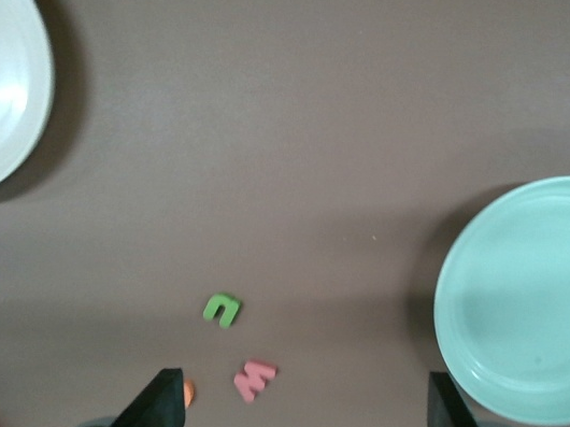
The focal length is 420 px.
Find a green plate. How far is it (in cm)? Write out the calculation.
Position in the image: (557, 298)
Edges: (556, 178), (556, 426)
Span in pixels = 426 − 178 = 248 px
Physical span ≈ 19.9 cm
Distance = focal length × physical span ÷ span in pixels = 420 × 19.9 ÷ 248 = 33.7 cm
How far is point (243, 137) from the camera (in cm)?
32.0
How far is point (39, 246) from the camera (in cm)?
33.0
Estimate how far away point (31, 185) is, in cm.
32.3
